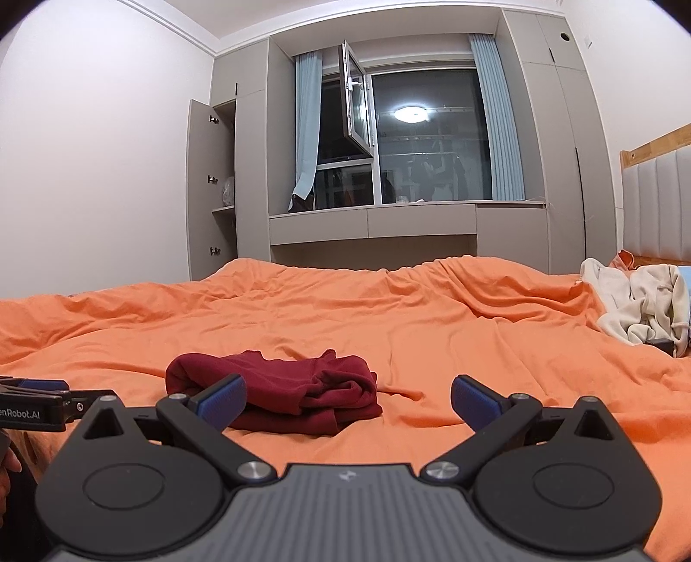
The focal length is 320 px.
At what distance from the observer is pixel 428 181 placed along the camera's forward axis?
2620 millimetres

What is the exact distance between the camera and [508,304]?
0.858 metres

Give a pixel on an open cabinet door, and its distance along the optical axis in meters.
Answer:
(209,186), 2.223 meters

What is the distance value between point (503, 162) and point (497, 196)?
27.7cm

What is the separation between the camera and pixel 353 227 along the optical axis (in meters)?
1.993

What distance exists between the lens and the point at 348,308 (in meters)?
1.047

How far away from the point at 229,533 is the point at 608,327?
2.456 feet

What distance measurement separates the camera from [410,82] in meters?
2.412

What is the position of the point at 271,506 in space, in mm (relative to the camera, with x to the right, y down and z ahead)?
(-13, 35, 44)

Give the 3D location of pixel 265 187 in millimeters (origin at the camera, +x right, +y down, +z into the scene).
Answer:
(-586, -786, 2097)

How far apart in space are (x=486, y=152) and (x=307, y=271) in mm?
2081

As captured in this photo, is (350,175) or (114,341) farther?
(350,175)

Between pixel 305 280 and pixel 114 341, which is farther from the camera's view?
pixel 305 280

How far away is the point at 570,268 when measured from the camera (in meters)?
1.655

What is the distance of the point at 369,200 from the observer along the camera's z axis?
2.680 metres

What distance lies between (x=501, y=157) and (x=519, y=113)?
381 mm

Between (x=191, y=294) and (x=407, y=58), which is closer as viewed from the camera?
(x=191, y=294)

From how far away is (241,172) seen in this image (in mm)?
2126
